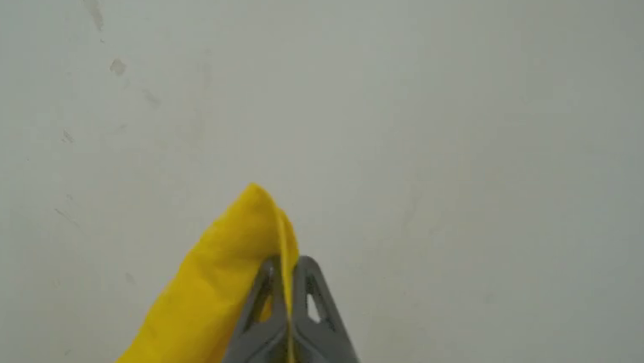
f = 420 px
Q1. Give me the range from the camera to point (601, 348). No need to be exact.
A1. 19 in

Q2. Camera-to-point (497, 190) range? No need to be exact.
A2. 17 in

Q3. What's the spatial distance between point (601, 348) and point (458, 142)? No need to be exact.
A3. 11 in

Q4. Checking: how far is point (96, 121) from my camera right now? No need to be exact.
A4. 18 in

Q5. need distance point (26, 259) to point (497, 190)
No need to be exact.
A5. 22 in

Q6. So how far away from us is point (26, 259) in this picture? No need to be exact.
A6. 19 in

